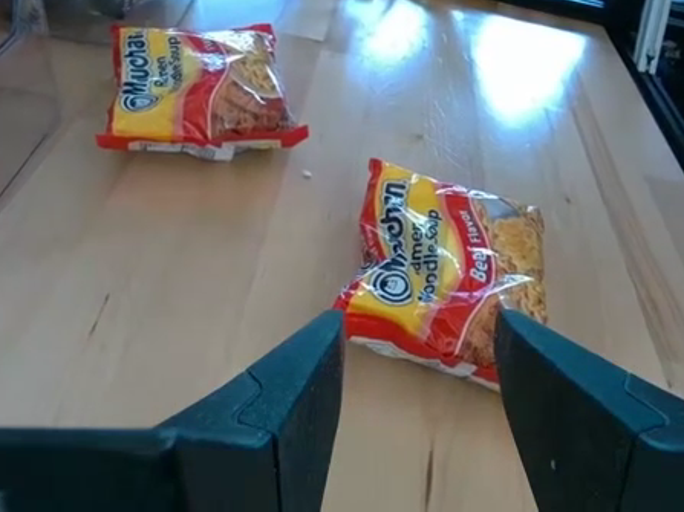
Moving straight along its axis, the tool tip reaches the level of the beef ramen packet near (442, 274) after 13.6 cm.
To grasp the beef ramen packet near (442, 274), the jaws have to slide right.
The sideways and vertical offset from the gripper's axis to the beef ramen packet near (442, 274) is 2.6 cm to the right and 4.6 cm down.
